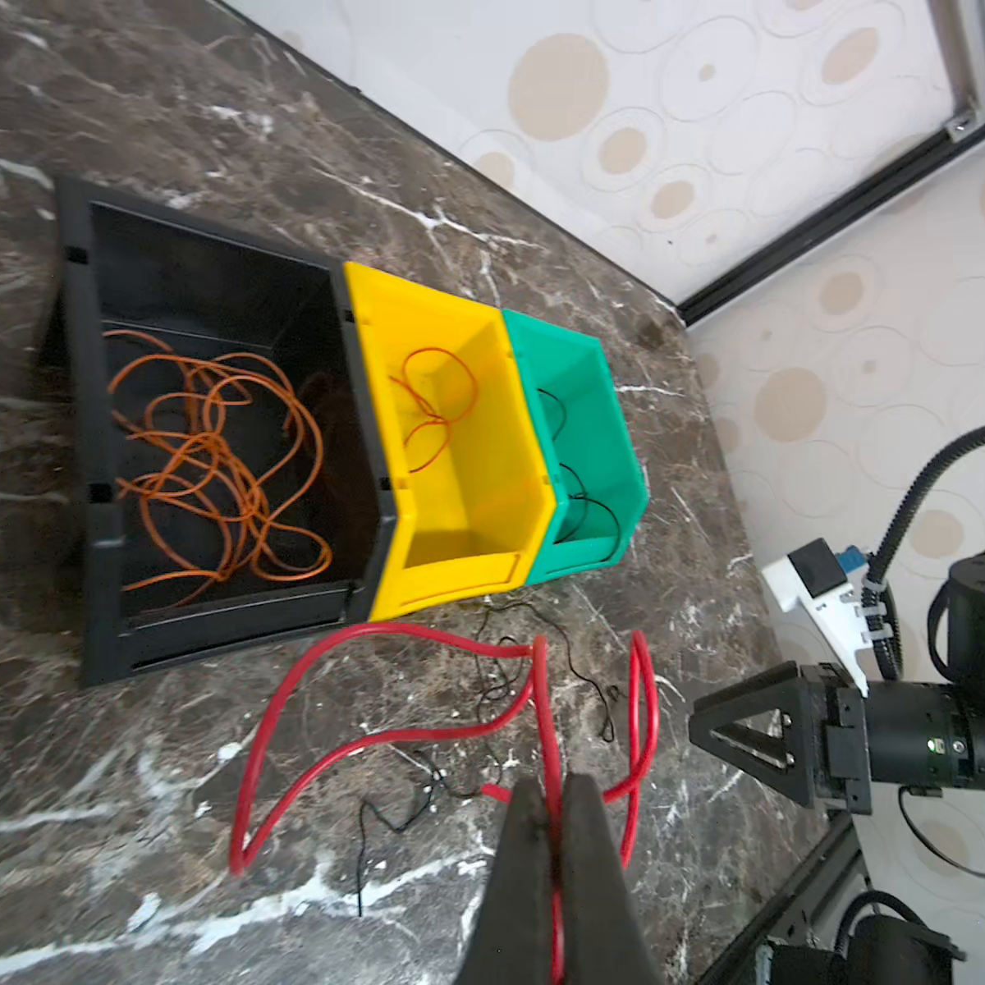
The open black plastic bin at column 215, row 281 is placed, relative to the yellow plastic bin at column 453, row 511, to the left in this shot.
Judged by distance to the camera, the open black plastic bin at column 215, row 281 versus the green plastic bin at column 590, row 400 is closer.
The side of the image the open black plastic bin at column 215, row 281 must move toward to reach the green plastic bin at column 590, row 400 is the right.
Along the image's vertical axis, the open black plastic bin at column 215, row 281 is displaced from the yellow plastic bin at column 453, row 511 in this direction: up.
